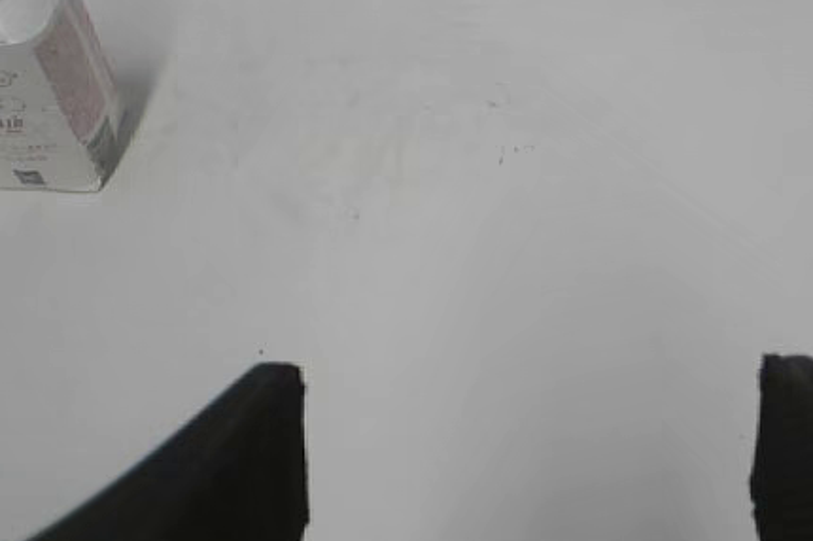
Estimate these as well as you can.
- fingertips to the bottle @ column 25, row 87 along approach axis: 27.1 cm.
- L/R offset to the bottle @ column 25, row 87: Left 19.9 cm.
